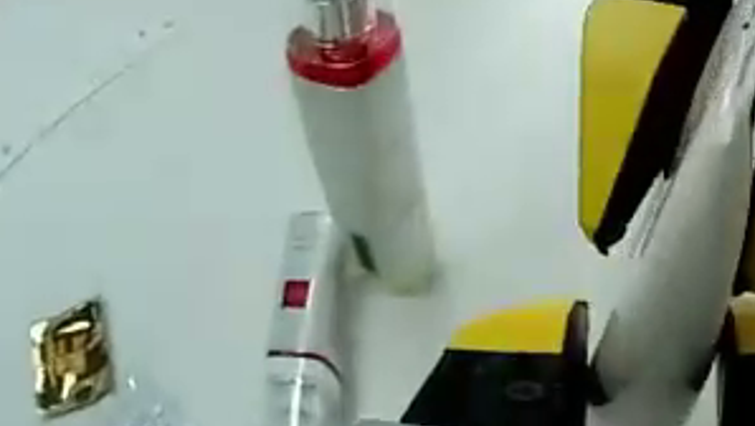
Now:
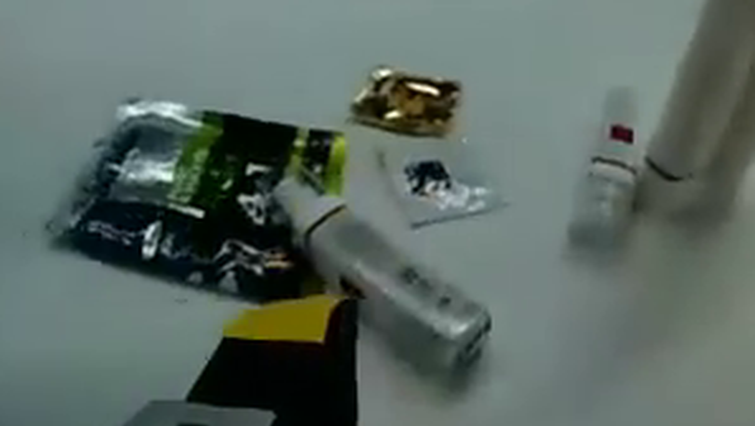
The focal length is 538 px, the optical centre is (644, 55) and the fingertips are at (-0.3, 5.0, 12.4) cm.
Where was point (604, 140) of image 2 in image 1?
[278, 311]
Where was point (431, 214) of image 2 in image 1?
out of view
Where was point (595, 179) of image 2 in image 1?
[276, 384]
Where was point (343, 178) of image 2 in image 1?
out of view
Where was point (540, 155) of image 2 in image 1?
[223, 349]
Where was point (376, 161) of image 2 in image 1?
out of view
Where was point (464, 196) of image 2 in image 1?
out of view
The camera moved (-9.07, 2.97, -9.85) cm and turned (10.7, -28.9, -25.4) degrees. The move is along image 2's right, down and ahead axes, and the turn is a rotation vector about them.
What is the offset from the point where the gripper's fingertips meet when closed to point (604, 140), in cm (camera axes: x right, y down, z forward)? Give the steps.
In image 1: (278, 311)
Lens distortion: too large to triangulate
Estimated depth ≈ 31.0 cm
Right of the camera = (x - centre x) × depth / focal length = (604 - 644) × 31.0 / 538 = -2.3 cm
Down from the camera = (y - centre y) × depth / focal length = (140 - 55) × 31.0 / 538 = 4.9 cm
From the fingertips = (right, down, depth) - fingertips = (-2.3, 4.9, 31.0) - (-0.3, 5.0, 12.4) = (-2.0, -0.1, 18.6) cm
If I closed now, would that point be between the fingertips? no
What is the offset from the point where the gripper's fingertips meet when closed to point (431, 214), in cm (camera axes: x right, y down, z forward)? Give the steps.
In image 1: out of view, so can't triangulate
Estimated depth ≈ 25.2 cm
Right of the camera ≈ -10.9 cm
Down from the camera ≈ 8.1 cm
From the fingertips = (right, down, depth) - fingertips = (-10.9, 8.1, 25.2) - (-0.3, 5.0, 12.4) = (-10.6, 3.1, 12.8) cm
If I closed now, would that point be between the fingertips? no
